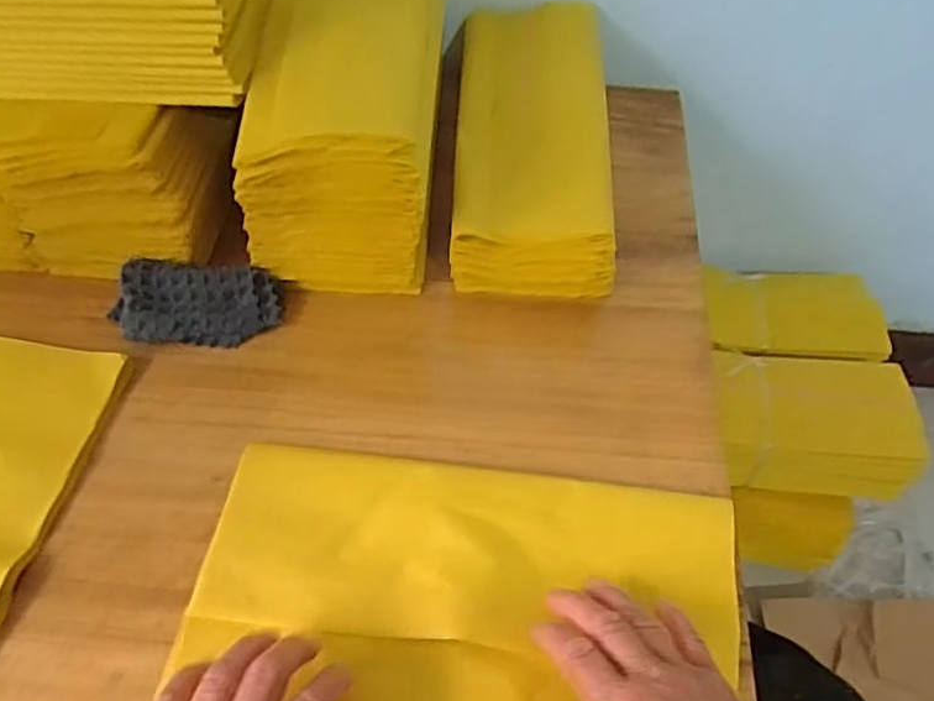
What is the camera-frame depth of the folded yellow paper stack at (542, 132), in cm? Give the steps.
Edges: (536, 5), (534, 297)
Real size across the view ≈ 25.4 cm
Apparent size = √((536 − 534)² + (297 − 5)²) = 292 px
Focal length ≈ 720 px
Depth = focal length × real size ÷ apparent size = 720 × 25.4 ÷ 292 = 62.6 cm
